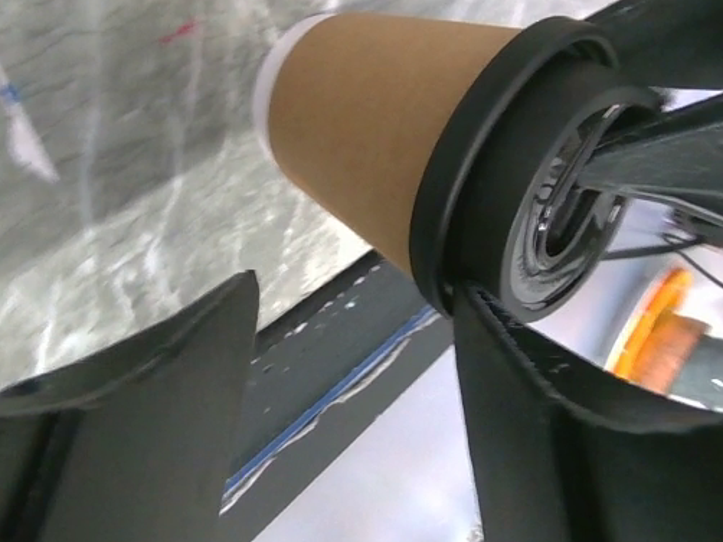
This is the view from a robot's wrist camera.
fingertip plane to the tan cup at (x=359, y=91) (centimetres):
4.0
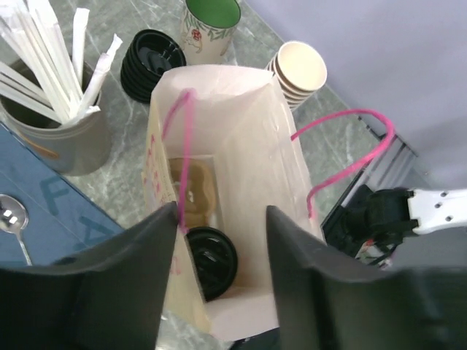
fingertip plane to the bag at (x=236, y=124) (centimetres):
19.7
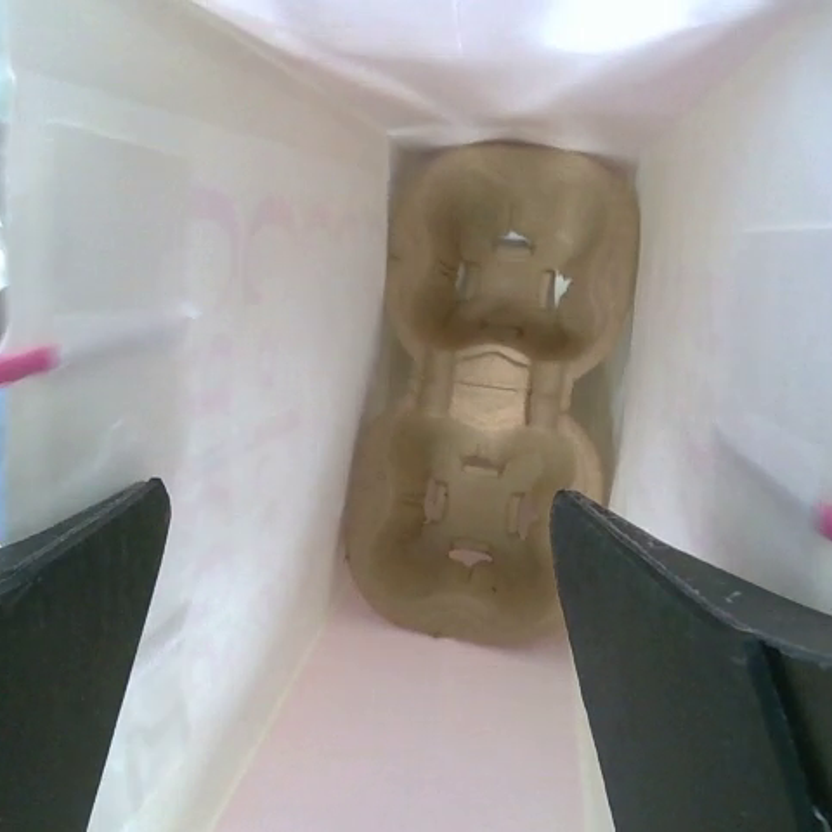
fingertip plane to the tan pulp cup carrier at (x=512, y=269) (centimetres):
18.7
